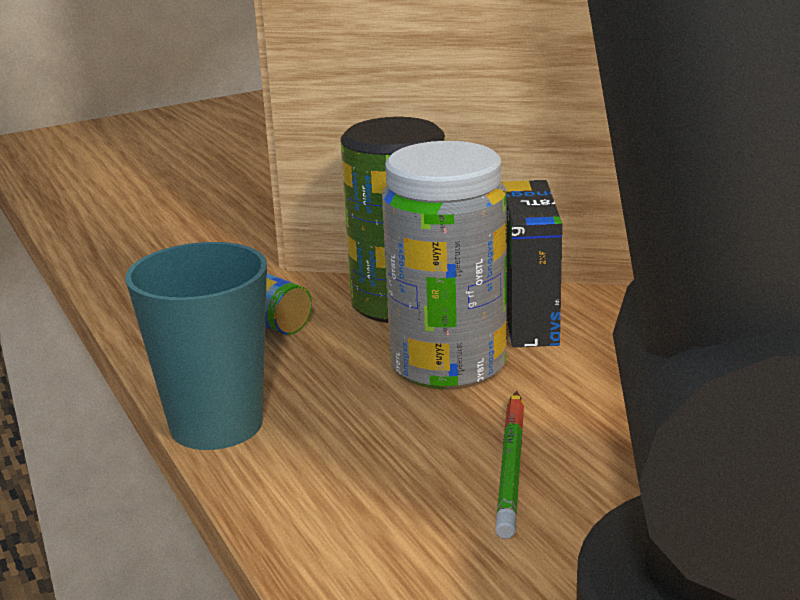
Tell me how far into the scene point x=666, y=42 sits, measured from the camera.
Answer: 35.1 cm.
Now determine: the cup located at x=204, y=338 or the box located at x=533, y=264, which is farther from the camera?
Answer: The box.
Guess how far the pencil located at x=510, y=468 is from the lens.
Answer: 59.3 cm.
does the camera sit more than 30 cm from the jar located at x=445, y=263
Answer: Yes.
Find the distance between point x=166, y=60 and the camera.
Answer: 122.9 cm.
